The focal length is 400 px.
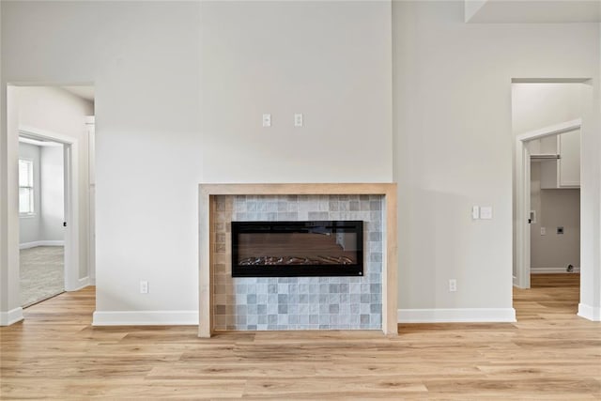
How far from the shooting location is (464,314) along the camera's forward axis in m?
3.78

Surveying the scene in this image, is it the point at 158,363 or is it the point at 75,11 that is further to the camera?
the point at 75,11

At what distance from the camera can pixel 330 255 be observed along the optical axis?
3594mm

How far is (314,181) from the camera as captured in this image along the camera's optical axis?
140 inches

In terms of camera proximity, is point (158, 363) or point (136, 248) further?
point (136, 248)

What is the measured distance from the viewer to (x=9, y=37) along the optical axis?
12.3ft

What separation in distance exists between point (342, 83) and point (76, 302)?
12.4ft

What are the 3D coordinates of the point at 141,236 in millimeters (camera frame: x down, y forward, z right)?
(333, 3723, -1486)

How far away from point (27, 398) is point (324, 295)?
7.24 feet

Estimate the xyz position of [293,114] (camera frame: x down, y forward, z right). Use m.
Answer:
(-0.77, 3.56, -0.06)

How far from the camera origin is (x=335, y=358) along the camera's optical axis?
2.92 m

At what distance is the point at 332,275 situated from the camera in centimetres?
355

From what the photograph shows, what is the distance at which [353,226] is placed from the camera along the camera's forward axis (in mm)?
3572

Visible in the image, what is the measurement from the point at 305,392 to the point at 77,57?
354 cm

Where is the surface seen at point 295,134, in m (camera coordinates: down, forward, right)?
(-0.59, 3.57, -0.05)

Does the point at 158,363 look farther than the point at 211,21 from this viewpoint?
No

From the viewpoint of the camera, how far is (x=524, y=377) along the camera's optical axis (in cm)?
262

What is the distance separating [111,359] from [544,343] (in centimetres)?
337

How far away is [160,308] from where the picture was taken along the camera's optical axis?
373cm

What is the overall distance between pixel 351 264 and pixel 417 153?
122cm

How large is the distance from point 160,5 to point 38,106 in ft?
7.25
